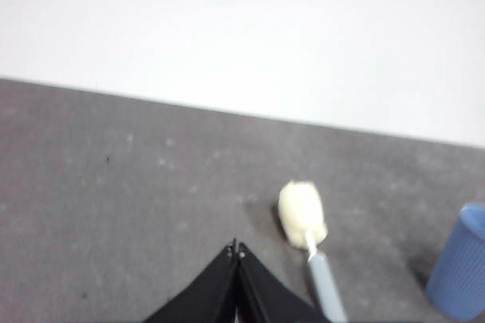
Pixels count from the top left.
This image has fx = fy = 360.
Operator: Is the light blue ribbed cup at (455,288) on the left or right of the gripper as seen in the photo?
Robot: From what I can see, right.
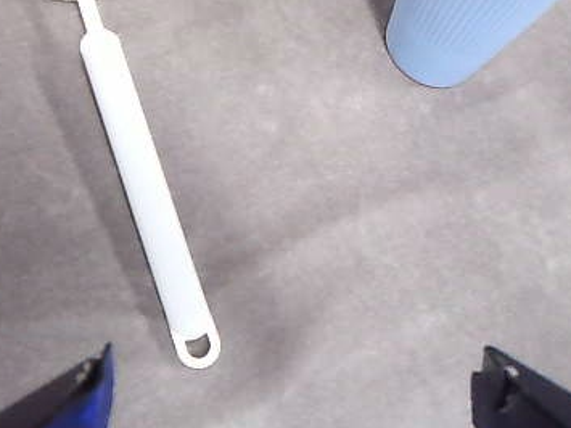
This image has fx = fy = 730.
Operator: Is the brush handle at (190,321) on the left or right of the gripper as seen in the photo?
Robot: From what I can see, left.
